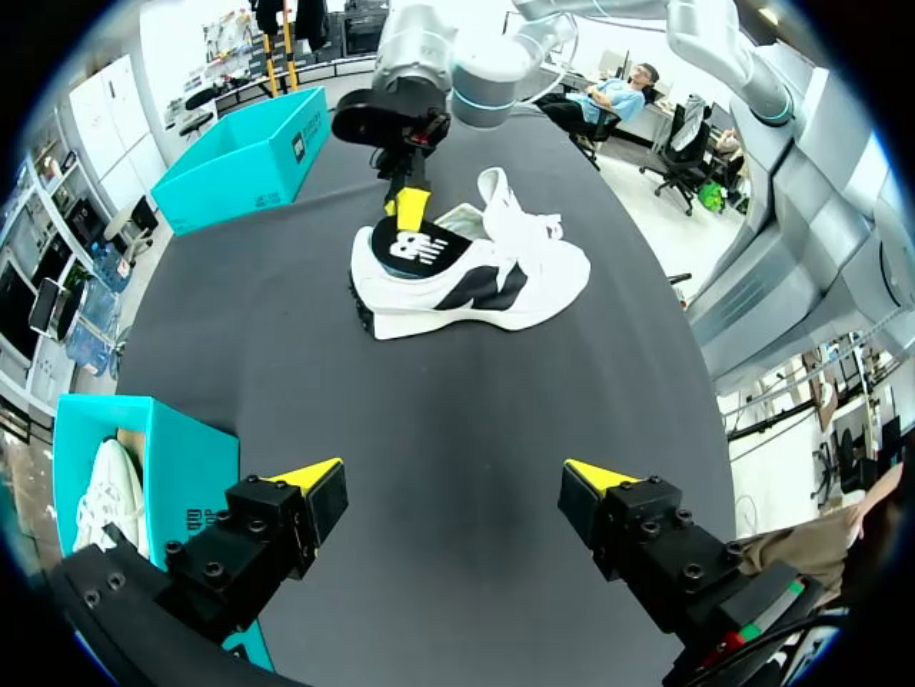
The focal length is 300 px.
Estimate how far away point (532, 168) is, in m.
0.54
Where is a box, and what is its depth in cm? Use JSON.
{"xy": [249, 165], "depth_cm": 33.3}
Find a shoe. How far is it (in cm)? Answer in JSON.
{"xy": [512, 279], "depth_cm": 31.0}
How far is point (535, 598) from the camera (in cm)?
22.2
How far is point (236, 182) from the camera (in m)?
0.35
